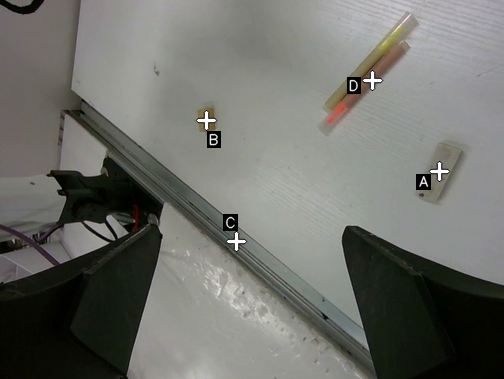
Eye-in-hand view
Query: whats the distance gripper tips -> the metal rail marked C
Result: 338 mm.
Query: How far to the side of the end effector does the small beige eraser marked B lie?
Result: Left by 65 mm.
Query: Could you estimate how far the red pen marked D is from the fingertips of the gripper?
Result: 247 mm.
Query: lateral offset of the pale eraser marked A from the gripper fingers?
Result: Right by 178 mm.
